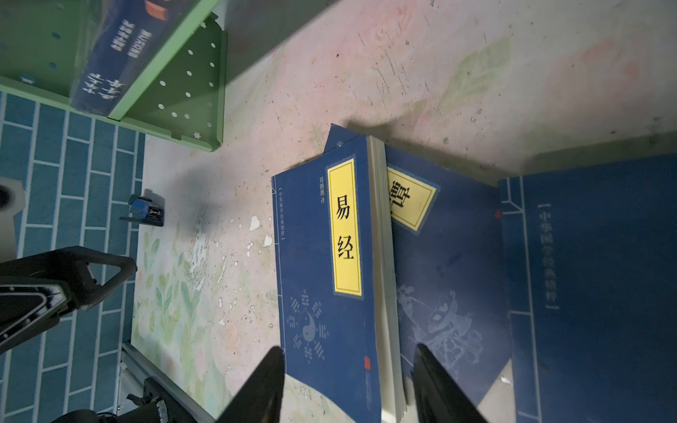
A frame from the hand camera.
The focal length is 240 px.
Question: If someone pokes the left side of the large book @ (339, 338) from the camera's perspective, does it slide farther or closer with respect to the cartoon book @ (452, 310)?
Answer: closer

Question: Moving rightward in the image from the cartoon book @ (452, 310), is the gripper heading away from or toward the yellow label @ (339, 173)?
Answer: away from

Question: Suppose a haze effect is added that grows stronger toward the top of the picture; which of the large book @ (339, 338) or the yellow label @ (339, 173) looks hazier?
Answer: the yellow label

